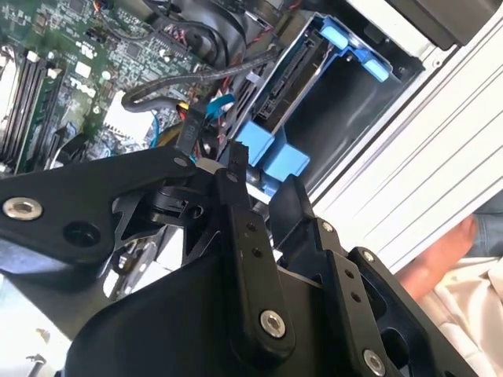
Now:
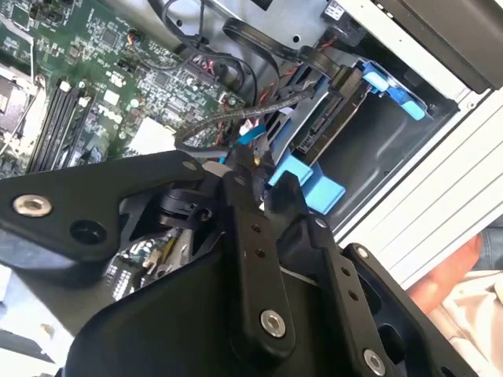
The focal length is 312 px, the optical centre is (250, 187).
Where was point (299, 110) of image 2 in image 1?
[264, 76]
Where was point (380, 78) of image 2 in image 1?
[339, 34]
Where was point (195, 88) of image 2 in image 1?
[167, 59]
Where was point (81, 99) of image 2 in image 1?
[50, 70]
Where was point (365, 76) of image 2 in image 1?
[323, 32]
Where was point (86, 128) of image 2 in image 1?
[60, 102]
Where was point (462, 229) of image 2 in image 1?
[451, 212]
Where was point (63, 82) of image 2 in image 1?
[30, 52]
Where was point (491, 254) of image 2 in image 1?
[487, 241]
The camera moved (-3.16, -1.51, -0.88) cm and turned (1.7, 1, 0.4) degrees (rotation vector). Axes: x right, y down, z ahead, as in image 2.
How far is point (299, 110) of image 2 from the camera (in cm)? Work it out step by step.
Same point in image 1: (264, 76)
Lens distortion: small
Without the rotation = (264, 76) rotated by (-1.7, -1, -0.4) degrees = (258, 86)
Parallax in x = 258 − 299 = -41 px
Pixels from centre = 258 − 250 = 8 px
Depth = (focal length × move right − pixels from centre × move ahead) / parallax = (312 × (-3.16) − 8 × (-0.88)) / (-41) = (-985.92 − (-7.04)) / (-41) = -978.88 / (-41) = 23.9 cm
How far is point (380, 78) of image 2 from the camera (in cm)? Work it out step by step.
Same point in image 1: (339, 34)
Lens distortion: small
Without the rotation = (339, 34) rotated by (-1.7, -1, -0.4) degrees = (331, 45)
Parallax in x = 331 − 380 = -49 px
Pixels from centre = 331 − 250 = 81 px
Depth = (focal length × move right − pixels from centre × move ahead) / parallax = (312 × (-3.16) − 81 × (-0.88)) / (-49) = (-985.92 − (-71.28)) / (-49) = -914.64 / (-49) = 18.7 cm
